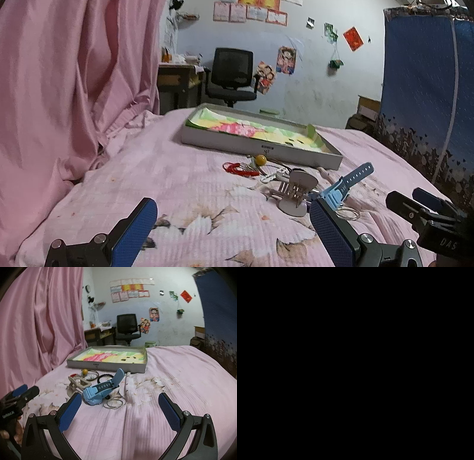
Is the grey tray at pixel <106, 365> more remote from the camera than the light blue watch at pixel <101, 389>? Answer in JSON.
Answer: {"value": true}
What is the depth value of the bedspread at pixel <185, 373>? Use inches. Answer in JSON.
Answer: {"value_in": 10.0}
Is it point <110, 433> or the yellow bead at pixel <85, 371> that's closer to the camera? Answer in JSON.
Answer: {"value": "point <110, 433>"}
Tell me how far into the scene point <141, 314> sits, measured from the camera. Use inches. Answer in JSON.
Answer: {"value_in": 74.9}
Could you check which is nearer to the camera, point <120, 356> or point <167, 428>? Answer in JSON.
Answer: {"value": "point <167, 428>"}
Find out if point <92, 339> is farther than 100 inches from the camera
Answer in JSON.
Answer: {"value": false}
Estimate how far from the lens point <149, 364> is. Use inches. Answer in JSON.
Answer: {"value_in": 14.5}
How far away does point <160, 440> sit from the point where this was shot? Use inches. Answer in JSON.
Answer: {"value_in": 3.6}
